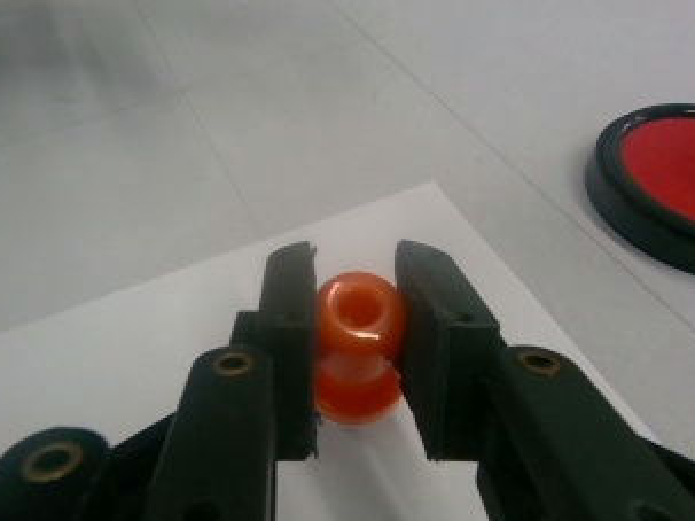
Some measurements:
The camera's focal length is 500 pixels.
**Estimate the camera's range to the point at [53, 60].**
22.6 centimetres

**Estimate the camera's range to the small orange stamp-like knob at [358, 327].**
8.4 centimetres

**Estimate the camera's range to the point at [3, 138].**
19.0 centimetres

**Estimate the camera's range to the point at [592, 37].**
23.8 centimetres

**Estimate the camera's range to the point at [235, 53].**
23.0 centimetres

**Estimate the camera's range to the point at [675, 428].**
12.5 centimetres

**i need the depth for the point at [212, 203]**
17.0 centimetres

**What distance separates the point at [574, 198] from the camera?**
17.3 centimetres

